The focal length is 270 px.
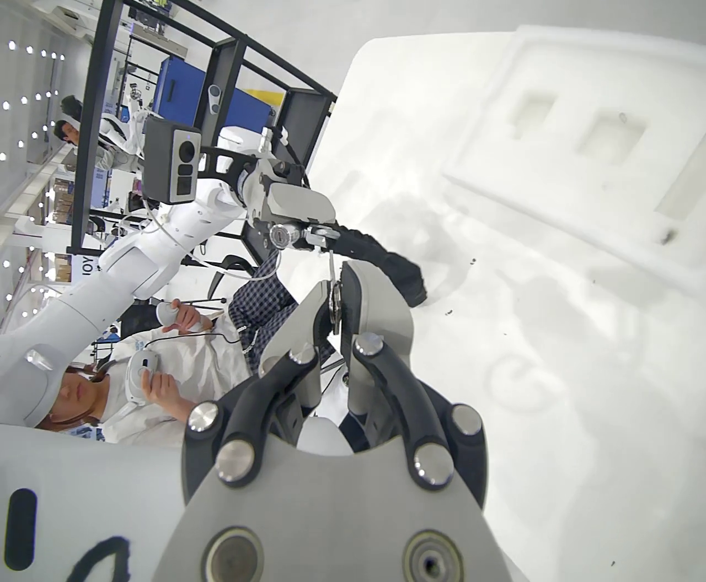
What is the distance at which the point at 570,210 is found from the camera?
26.7 cm

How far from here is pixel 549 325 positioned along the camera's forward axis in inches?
11.93

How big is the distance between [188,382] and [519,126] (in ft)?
3.19

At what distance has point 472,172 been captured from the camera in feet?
1.12

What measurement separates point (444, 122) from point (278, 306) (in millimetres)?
702

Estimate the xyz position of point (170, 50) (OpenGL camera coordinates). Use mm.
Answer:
(-2643, 3501, -3727)

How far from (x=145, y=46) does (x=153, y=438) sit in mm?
5613

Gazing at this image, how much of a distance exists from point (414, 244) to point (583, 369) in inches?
10.84

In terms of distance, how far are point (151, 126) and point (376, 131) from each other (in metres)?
0.41

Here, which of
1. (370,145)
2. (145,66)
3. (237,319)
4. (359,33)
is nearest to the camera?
(370,145)

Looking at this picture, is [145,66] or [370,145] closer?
[370,145]

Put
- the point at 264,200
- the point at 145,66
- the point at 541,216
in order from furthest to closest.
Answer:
the point at 145,66, the point at 541,216, the point at 264,200

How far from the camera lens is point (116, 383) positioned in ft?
2.37

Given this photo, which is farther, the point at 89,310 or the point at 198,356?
the point at 198,356

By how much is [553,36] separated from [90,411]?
1163 mm

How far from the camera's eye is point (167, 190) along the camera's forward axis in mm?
221

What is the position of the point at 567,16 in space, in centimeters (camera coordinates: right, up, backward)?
(73.1, 86.1, -73.7)

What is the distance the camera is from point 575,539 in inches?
10.21

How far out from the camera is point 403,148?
1.518 ft

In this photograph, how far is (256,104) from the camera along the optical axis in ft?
6.05

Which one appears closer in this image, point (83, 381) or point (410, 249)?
point (410, 249)

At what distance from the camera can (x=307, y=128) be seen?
3.338 ft

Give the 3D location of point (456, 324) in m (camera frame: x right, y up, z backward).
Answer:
(0.165, -0.065, -0.383)
